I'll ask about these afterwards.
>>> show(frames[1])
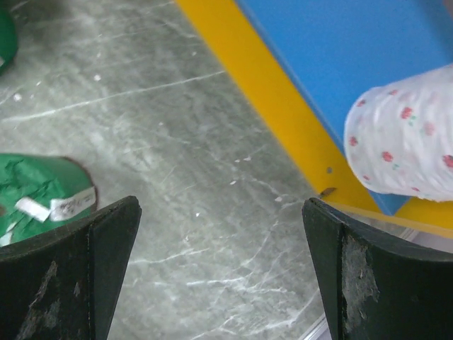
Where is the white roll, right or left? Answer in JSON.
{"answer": "right"}
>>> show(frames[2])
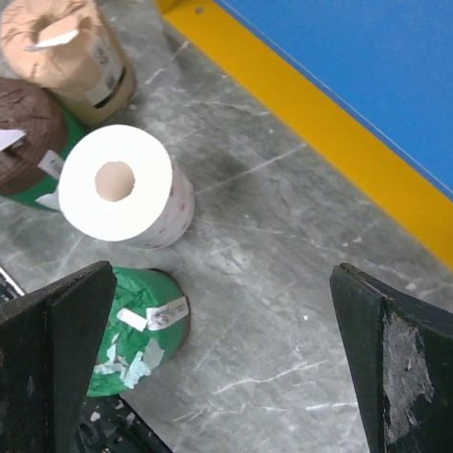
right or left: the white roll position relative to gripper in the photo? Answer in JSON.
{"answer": "left"}
